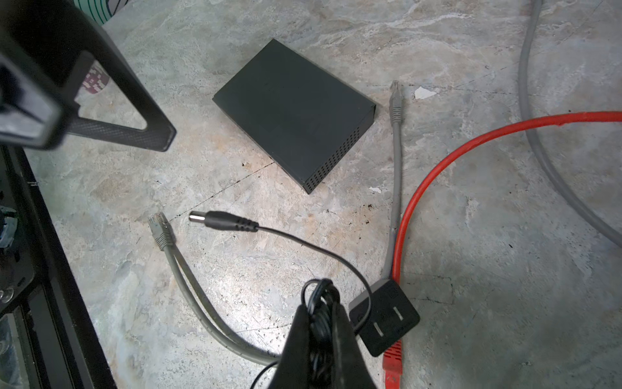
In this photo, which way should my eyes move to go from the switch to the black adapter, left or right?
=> right
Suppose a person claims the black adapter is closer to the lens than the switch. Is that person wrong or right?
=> right
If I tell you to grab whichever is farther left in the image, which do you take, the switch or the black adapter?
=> the switch
